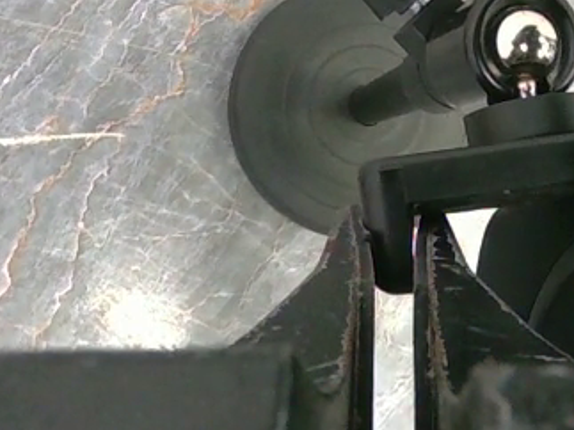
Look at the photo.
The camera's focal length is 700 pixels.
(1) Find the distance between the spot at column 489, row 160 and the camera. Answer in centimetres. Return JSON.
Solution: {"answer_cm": 12.1}
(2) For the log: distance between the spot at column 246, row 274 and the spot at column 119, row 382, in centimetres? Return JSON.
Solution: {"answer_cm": 26.9}
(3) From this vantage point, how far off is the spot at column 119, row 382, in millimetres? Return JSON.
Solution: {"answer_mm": 37}
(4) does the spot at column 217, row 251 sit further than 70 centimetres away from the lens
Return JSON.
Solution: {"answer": false}
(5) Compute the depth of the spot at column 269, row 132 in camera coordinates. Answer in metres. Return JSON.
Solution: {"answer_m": 0.296}
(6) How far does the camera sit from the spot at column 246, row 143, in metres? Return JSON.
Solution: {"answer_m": 0.297}
